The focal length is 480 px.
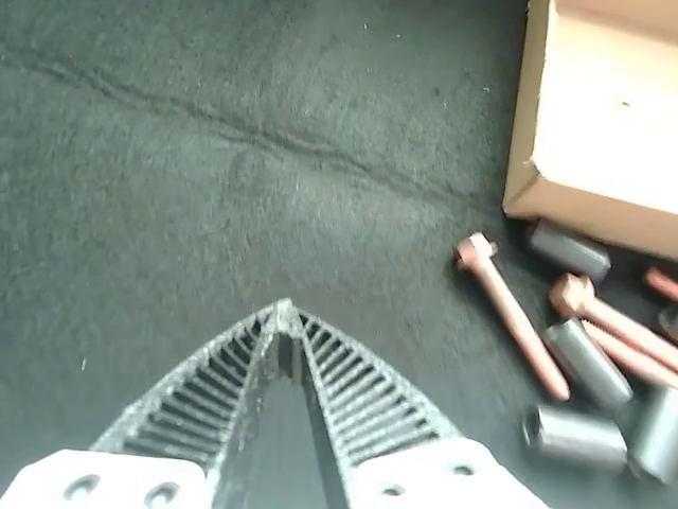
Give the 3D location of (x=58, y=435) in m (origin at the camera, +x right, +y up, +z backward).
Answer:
(-0.100, -0.069, -0.178)

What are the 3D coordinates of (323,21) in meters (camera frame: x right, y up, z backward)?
(-0.003, 0.116, -0.250)

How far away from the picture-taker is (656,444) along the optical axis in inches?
7.74

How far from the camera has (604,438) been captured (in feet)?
0.624

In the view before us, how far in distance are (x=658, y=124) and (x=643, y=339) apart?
12.3 cm

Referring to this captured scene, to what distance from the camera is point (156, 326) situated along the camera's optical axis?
0.194 metres

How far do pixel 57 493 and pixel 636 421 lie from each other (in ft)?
0.731

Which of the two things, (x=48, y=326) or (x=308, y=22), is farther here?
(x=308, y=22)

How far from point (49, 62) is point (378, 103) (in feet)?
0.515

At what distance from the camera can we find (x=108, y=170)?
0.701ft

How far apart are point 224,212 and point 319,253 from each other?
0.046 meters

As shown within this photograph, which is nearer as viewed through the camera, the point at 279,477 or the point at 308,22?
the point at 279,477

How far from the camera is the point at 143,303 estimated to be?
0.645 feet

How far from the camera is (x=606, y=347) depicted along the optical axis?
0.211 m

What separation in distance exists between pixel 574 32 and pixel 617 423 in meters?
0.206

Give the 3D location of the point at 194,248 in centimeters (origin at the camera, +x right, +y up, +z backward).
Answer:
(-5.8, -0.1, -20.7)

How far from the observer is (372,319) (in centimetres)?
20.7

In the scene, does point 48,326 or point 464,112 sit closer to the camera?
point 48,326

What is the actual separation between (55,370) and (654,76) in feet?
1.087

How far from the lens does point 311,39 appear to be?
0.246 metres

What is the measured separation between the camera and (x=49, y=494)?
0.070 m
